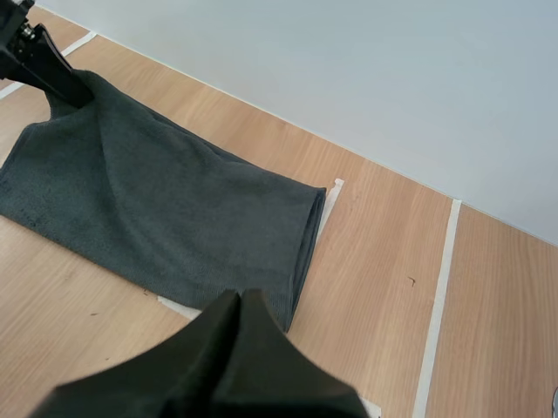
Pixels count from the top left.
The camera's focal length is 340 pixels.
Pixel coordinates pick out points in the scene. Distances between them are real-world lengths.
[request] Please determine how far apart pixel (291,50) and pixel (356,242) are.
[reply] 24.8 cm
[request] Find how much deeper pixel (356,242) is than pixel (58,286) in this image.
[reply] 8.5 cm
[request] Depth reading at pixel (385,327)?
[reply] 37.0 cm
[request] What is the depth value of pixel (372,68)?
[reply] 38.3 cm
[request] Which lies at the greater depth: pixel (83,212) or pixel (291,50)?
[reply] pixel (291,50)
